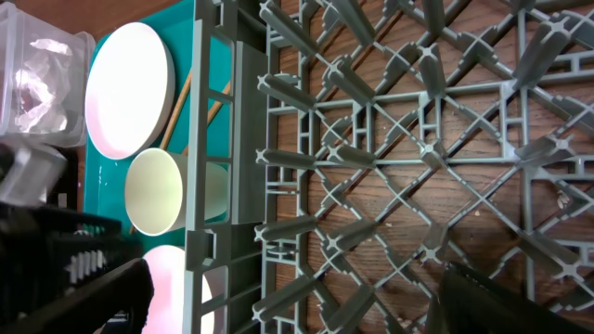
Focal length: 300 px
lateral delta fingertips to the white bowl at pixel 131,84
Left 0.236m
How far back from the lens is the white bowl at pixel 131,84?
0.428m
